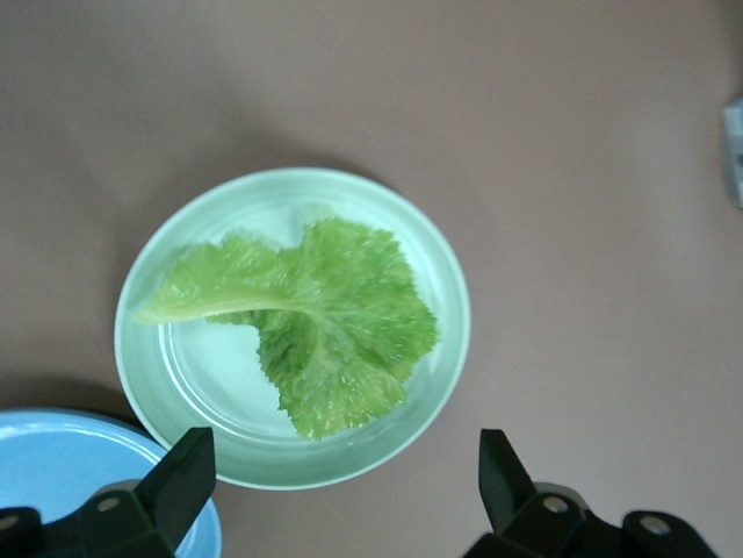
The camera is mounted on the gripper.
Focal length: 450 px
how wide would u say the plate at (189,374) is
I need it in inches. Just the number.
7.7
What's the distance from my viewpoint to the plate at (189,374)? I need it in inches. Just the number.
10.4
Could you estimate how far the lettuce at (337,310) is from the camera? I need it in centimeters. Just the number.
26.5
